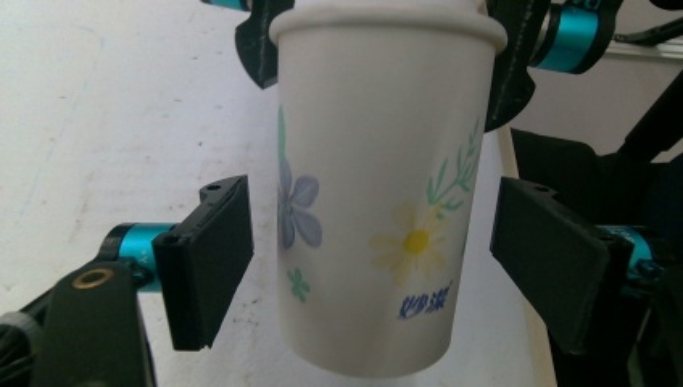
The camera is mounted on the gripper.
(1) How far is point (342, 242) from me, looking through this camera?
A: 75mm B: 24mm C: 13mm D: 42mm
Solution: A
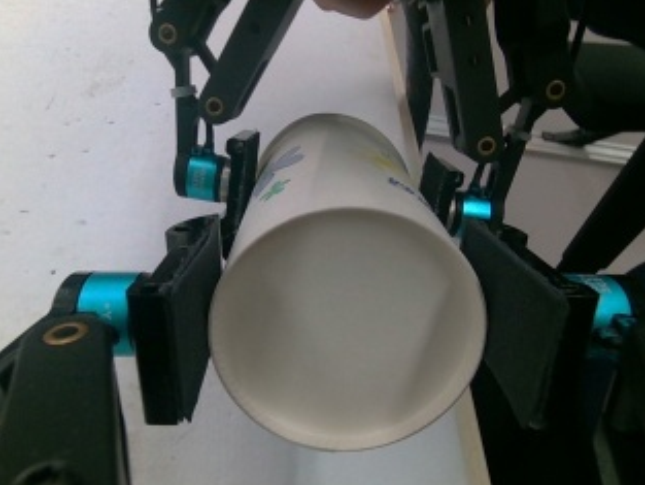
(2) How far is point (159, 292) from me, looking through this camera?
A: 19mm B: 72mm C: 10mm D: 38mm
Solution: B
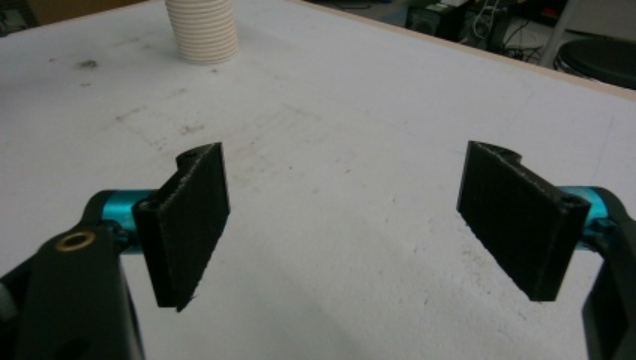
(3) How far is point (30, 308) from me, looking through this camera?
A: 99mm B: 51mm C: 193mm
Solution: B
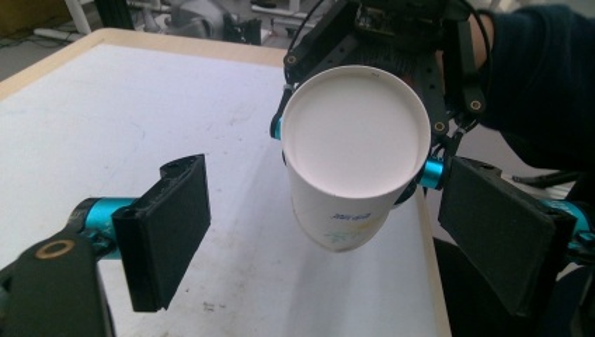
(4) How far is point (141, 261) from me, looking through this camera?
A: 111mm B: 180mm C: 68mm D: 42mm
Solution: C
